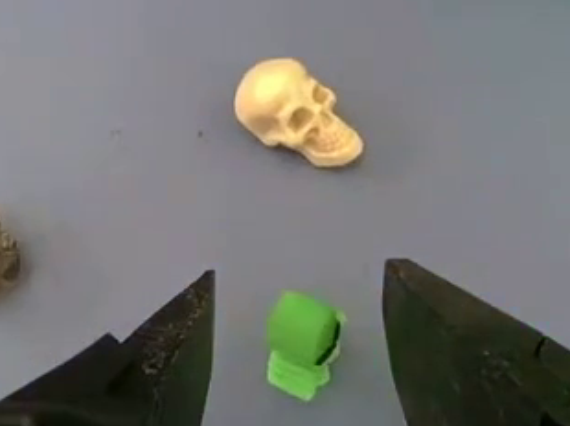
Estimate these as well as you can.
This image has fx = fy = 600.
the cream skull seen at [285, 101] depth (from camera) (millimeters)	145
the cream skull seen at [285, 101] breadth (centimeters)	2
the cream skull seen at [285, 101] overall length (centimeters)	3
